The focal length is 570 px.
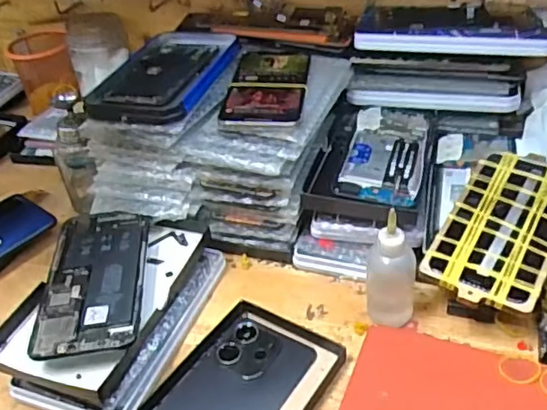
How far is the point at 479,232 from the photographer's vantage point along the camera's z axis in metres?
0.453

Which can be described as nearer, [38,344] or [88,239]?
[38,344]

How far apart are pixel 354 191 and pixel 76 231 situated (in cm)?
24.0

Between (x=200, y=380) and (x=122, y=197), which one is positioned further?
(x=122, y=197)

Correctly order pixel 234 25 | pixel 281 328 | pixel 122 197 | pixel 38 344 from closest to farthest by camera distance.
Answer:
pixel 38 344
pixel 281 328
pixel 122 197
pixel 234 25

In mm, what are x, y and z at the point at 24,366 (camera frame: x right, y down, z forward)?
(-176, 114, 402)

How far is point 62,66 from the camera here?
2.364 ft

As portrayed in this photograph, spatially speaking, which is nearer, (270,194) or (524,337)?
(524,337)

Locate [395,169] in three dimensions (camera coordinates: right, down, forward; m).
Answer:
(0.109, -0.032, 0.509)

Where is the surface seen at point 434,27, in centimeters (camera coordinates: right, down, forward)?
(15.0, -16.7, 53.3)

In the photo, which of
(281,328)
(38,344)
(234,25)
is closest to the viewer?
(38,344)

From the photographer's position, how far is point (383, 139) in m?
0.545

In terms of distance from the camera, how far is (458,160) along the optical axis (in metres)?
0.534

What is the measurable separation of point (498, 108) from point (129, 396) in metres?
0.428

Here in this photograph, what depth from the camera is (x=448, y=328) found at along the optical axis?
44.4cm

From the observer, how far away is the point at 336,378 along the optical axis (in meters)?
0.416

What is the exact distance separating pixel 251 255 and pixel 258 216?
45mm

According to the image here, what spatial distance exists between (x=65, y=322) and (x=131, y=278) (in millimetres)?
57

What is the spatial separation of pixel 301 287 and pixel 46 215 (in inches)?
10.46

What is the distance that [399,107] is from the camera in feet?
1.923

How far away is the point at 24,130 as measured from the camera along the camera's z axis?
66.1 cm

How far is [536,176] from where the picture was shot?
48.7cm

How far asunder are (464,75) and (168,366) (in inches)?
15.39
